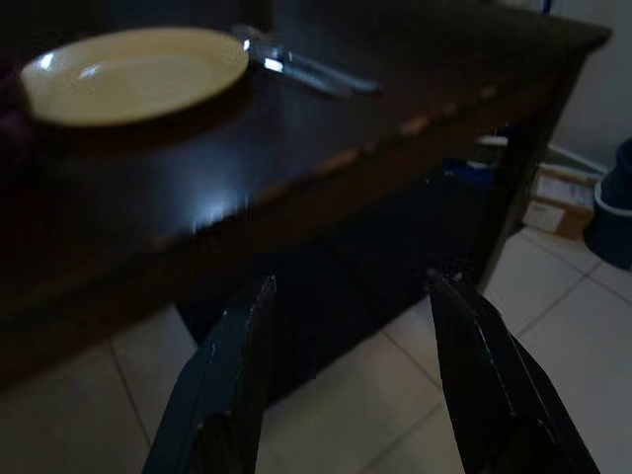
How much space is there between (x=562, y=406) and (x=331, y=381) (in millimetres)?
835

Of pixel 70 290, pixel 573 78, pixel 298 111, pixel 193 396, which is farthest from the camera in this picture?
pixel 573 78

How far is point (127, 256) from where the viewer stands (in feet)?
0.702

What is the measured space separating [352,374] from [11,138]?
29.90 inches

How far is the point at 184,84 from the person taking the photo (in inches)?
13.76

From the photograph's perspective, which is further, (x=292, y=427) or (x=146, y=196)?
(x=292, y=427)

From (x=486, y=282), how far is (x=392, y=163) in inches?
20.53

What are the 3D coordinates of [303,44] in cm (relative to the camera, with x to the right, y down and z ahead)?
(-1.4, -19.7, 40.8)

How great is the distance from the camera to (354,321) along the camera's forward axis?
37.20 inches

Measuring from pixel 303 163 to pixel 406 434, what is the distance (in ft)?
2.305

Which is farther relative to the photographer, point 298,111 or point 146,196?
point 298,111

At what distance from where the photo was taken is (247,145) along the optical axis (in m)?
0.282

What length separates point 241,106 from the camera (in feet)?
1.061

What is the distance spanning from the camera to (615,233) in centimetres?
100.4

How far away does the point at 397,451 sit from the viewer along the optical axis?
0.765 meters

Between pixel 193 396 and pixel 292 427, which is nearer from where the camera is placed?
pixel 193 396

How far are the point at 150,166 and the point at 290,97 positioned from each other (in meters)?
0.129

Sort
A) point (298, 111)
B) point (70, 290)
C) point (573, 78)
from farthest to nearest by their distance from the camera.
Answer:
point (573, 78)
point (298, 111)
point (70, 290)

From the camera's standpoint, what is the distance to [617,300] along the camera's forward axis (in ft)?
3.170

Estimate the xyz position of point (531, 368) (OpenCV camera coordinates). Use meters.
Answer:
(0.039, 0.024, 0.072)

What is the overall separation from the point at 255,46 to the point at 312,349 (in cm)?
67.1

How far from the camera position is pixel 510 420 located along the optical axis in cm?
6.6

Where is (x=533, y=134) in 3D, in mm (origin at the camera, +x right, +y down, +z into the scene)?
(277, -131, 508)
